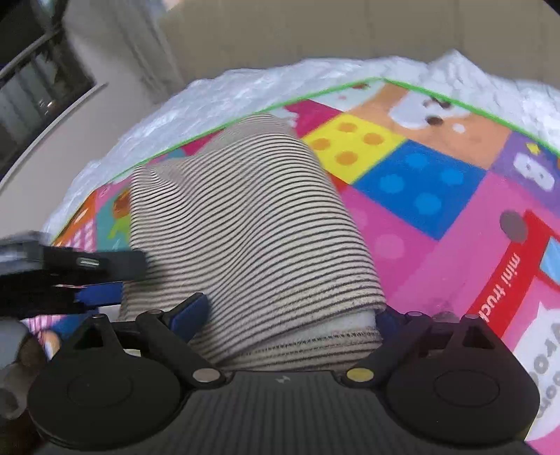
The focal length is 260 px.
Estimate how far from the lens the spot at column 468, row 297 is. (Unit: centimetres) 13.6 centimetres
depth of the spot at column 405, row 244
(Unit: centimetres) 17.6 centimetres
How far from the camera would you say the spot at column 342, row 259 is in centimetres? 12.3 centimetres
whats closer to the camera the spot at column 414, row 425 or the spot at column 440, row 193 The spot at column 414, row 425
